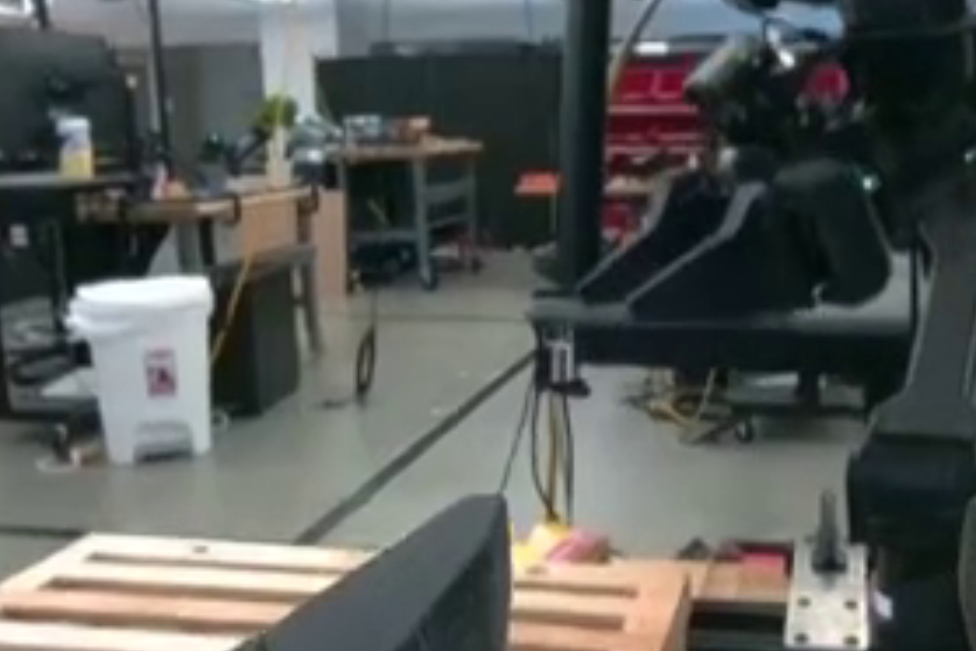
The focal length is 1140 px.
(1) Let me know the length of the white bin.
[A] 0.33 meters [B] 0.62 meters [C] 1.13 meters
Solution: [B] 0.62 meters
